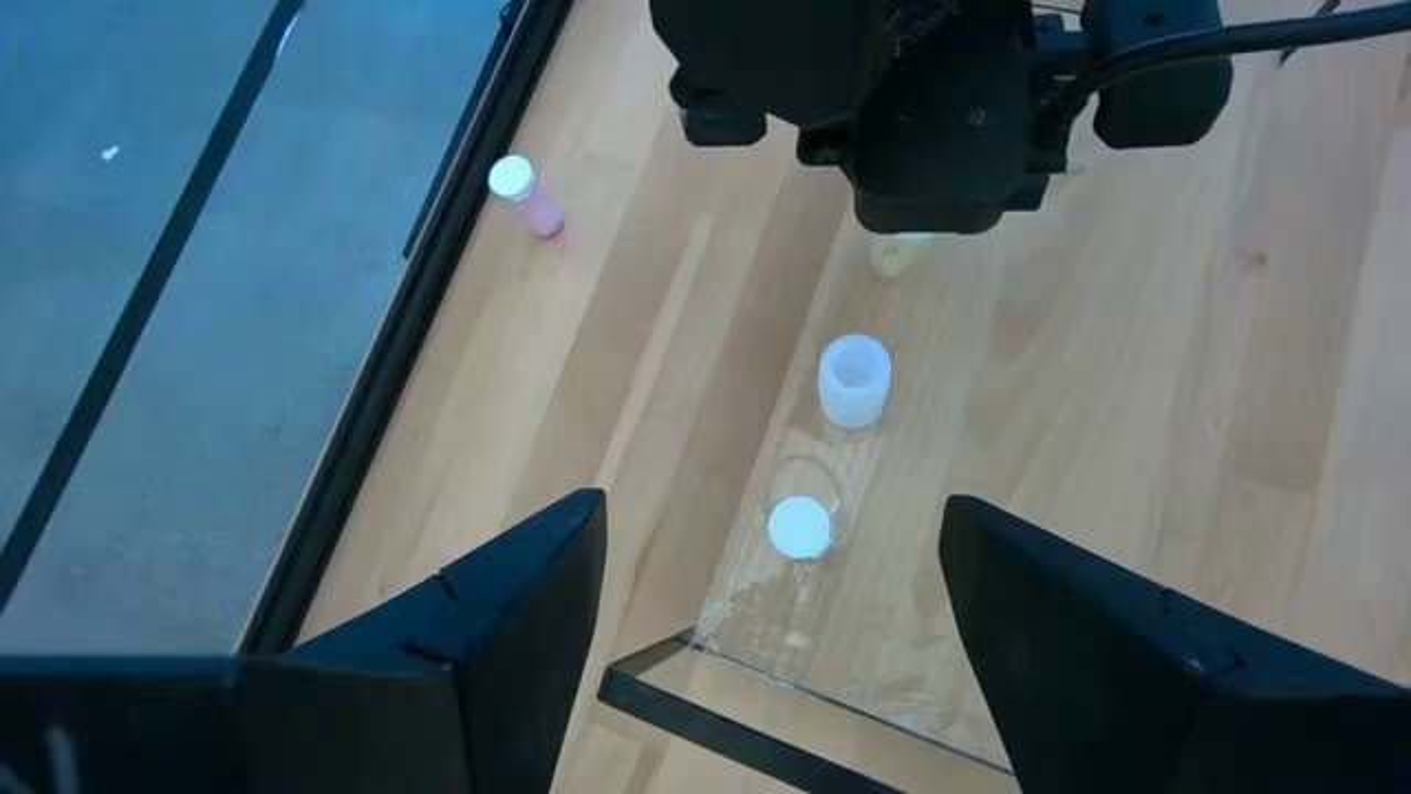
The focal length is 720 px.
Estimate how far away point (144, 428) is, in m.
1.459
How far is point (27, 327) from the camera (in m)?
1.559
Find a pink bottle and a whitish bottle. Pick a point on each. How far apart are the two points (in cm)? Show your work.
Pink bottle: pixel (525, 197), depth ≈ 43.0 cm
Whitish bottle: pixel (852, 380), depth ≈ 31.8 cm
Offset across the image ≈ 20.9 cm
Depth offset = 43.0 − 31.8 = 11.2 cm
Straight-line distance = √(offset across the image² + depth offset²) = √(20.9² + 11.2²) = 23.7 cm
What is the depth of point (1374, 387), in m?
0.380
